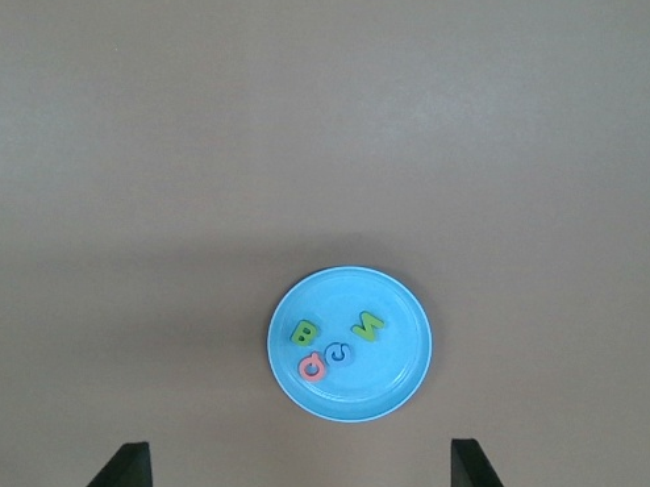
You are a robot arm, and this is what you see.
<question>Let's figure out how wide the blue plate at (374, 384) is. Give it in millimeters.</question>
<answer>199 mm</answer>
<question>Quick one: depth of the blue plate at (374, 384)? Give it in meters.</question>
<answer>0.643 m</answer>
